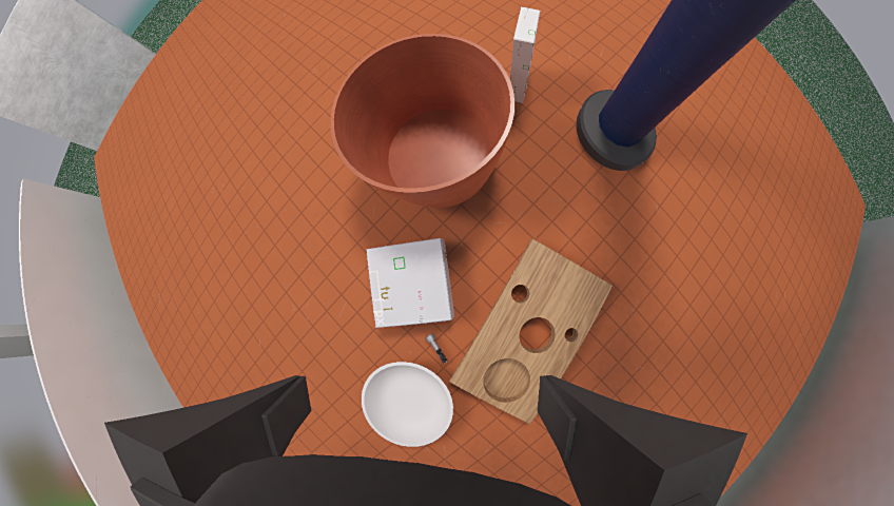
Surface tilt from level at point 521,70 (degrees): 90 degrees
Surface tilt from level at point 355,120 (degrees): 84 degrees
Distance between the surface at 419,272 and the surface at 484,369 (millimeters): 108 mm
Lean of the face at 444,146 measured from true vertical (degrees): 90 degrees
